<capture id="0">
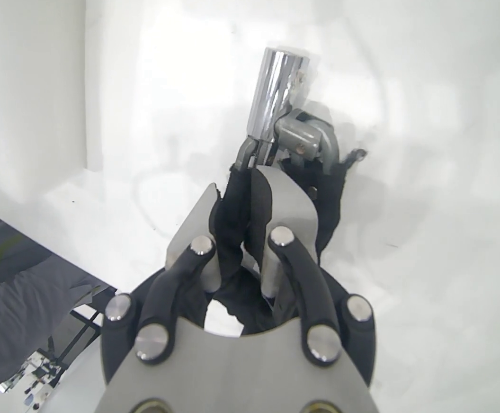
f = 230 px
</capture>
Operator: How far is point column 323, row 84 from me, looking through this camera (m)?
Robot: approx. 0.094 m
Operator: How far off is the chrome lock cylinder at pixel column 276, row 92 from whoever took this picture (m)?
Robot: approx. 0.089 m
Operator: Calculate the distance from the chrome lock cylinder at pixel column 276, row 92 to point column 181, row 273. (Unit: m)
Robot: approx. 0.078 m
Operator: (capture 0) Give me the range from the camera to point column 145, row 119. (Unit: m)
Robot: approx. 0.130 m
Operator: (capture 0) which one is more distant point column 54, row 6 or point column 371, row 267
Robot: point column 371, row 267
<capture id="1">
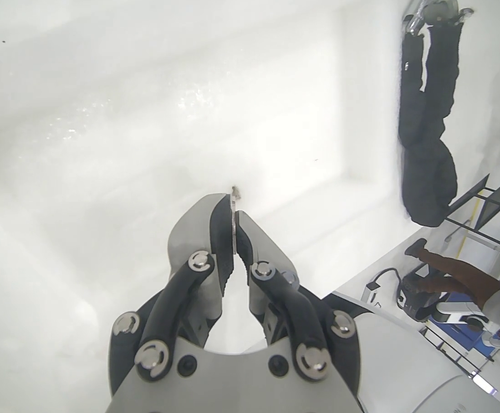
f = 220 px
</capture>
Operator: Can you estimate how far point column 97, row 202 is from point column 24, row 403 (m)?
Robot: approx. 0.223 m
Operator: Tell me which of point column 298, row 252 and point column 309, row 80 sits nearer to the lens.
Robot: point column 309, row 80
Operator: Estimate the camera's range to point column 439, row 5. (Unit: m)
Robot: approx. 0.157 m
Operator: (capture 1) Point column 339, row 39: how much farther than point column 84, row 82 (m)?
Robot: approx. 0.061 m
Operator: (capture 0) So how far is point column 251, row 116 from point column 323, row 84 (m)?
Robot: approx. 0.034 m
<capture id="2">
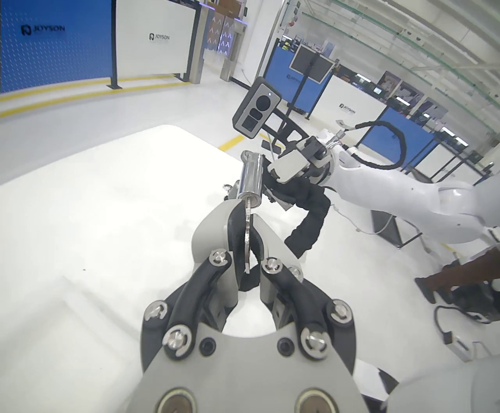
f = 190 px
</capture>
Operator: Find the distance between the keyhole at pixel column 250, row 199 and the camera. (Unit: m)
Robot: approx. 0.142 m
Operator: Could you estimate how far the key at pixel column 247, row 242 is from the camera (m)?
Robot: approx. 0.112 m
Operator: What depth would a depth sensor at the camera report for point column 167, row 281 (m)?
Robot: approx. 0.308 m
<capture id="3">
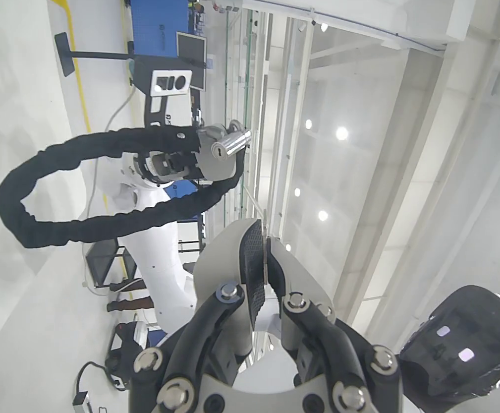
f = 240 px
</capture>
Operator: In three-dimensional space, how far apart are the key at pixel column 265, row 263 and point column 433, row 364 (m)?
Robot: approx. 0.490 m
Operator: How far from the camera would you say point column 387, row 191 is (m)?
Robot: approx. 4.480 m
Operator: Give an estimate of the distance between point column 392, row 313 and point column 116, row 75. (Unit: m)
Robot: approx. 6.348 m
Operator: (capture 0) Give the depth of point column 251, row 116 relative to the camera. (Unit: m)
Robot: approx. 0.098 m
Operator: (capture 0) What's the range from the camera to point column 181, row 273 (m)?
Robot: approx. 0.077 m
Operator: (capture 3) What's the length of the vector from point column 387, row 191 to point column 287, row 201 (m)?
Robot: approx. 2.225 m
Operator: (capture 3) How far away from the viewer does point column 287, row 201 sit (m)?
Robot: approx. 5.836 m
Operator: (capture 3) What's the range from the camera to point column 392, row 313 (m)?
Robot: approx. 4.489 m
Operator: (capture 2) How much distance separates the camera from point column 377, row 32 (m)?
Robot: approx. 3.691 m
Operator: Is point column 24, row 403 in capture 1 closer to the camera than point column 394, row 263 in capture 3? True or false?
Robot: true
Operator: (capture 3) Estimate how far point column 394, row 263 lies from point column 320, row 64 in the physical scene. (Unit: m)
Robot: approx. 4.234 m
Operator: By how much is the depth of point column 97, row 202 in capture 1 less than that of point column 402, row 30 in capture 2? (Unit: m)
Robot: 3.296 m
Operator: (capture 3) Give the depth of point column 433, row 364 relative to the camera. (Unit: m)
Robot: approx. 0.367 m
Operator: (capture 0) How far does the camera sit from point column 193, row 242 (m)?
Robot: approx. 0.087 m
